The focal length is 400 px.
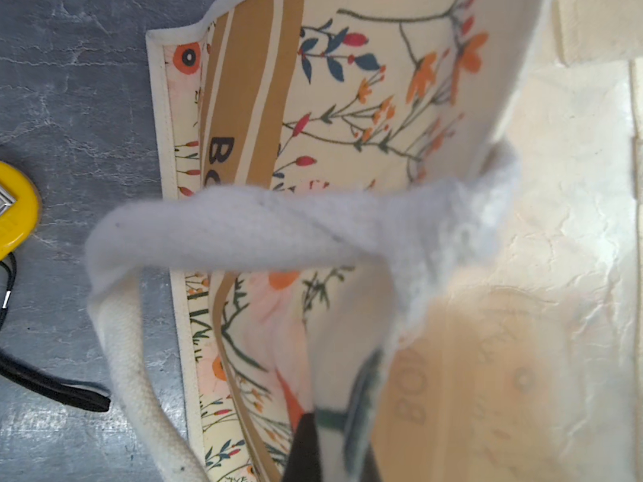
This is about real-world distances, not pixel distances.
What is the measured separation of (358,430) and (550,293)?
0.22 m

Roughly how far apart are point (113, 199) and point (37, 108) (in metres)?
0.07

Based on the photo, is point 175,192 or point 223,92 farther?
point 175,192

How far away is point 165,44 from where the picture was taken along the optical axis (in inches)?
11.75

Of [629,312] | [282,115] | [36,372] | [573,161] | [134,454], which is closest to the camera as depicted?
[282,115]

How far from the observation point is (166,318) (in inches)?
12.45

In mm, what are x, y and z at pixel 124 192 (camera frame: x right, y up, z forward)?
(-148, 35, 298)

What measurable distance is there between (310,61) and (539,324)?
200 millimetres

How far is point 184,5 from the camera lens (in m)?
0.30

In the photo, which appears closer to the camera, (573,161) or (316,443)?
(316,443)

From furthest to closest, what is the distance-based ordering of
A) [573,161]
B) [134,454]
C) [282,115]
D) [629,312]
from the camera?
[134,454]
[629,312]
[573,161]
[282,115]

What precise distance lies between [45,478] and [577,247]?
1.254 feet

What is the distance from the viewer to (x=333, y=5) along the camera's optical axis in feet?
0.48

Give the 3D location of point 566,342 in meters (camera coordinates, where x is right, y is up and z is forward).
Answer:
(0.150, -0.057, 0.249)

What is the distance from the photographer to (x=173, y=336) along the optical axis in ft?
1.05

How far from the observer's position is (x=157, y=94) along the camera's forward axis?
0.30 m

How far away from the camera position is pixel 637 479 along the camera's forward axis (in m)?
0.24

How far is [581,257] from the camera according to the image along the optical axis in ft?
0.80

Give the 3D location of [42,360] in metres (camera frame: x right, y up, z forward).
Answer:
(-0.195, -0.077, 0.285)

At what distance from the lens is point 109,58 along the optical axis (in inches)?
11.27

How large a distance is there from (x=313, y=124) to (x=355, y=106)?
0.02m

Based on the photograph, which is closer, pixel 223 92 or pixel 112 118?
pixel 223 92

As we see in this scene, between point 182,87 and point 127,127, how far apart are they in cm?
5.0
